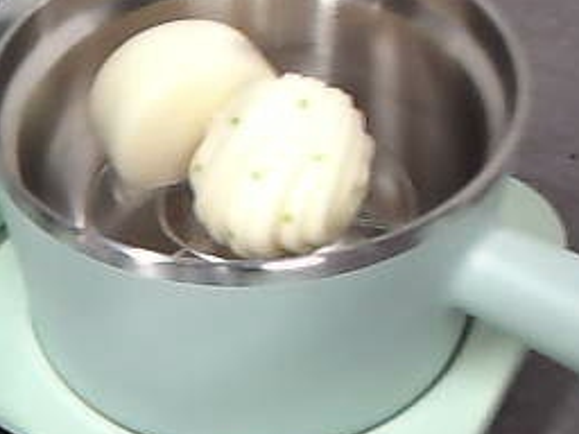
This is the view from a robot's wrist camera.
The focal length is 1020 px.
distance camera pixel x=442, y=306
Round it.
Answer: ~29 centimeters
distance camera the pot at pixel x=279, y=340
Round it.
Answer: ~27 centimeters
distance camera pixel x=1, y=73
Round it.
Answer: ~30 centimeters
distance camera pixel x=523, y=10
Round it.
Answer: ~59 centimeters
